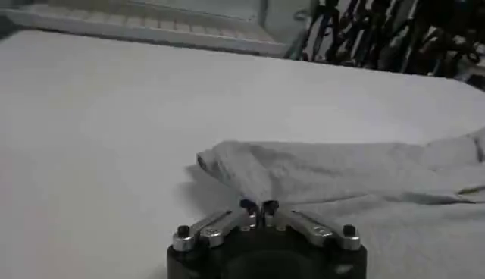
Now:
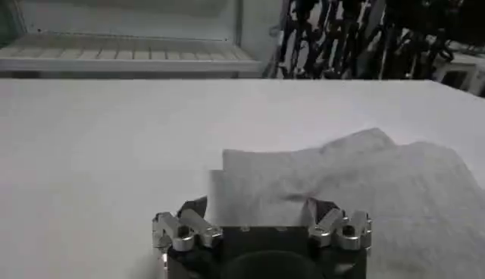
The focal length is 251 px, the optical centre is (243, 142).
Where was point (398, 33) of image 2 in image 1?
[425, 30]
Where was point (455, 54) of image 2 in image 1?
[482, 58]
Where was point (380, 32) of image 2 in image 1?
[407, 26]
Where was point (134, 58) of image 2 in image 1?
[159, 27]
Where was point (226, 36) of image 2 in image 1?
[251, 16]
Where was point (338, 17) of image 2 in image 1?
[367, 6]
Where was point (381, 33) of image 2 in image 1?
[408, 28]
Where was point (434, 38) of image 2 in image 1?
[463, 39]
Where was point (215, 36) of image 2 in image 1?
[240, 14]
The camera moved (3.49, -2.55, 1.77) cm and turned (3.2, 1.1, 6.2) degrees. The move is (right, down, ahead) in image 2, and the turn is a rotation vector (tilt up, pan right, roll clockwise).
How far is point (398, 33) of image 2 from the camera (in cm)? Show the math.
Match in image 1: (425, 30)
Lens distortion: small
Corrected for the turn = (425, 30) rotated by (-3.2, -1.1, -6.2) degrees = (402, 30)
Parallax in x = 402 − 398 = 4 px, too small to triangulate
Estimated depth ≈ 134.8 cm
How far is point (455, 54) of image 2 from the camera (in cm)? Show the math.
Match in image 1: (482, 58)
Lens distortion: small
Corrected for the turn = (482, 58) rotated by (-3.2, -1.1, -6.2) degrees = (459, 51)
Parallax in x = 459 − 455 = 4 px, too small to triangulate
Estimated depth ≈ 160.0 cm
